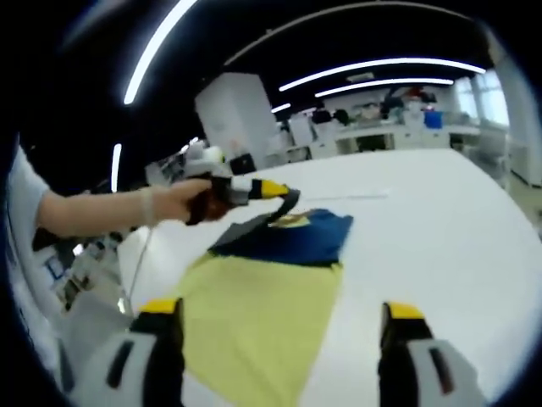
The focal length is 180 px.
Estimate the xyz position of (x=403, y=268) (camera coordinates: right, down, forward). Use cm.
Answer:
(18.6, 7.4, 21.1)

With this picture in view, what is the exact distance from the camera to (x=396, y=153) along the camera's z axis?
0.756 m

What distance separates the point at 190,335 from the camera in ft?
0.715

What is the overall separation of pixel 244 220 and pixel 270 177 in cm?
54.0

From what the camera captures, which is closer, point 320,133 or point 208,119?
point 320,133

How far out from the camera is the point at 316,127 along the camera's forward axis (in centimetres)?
223.1

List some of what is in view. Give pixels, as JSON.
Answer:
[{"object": "white table", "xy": [440, 220]}]

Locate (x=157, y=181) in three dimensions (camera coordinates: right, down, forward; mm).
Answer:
(-3763, -1185, 4521)

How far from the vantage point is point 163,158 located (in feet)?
14.717

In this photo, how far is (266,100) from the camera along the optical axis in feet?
9.762

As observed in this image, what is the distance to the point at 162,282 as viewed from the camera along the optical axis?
0.385 metres

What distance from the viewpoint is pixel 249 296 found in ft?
0.892

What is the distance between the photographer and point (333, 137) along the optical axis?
217.5cm

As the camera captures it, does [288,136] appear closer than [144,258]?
No

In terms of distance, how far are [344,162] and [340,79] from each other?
581.1 cm

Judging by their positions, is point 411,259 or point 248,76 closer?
point 411,259

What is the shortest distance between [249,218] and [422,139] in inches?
87.98

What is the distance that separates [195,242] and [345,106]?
6.668m
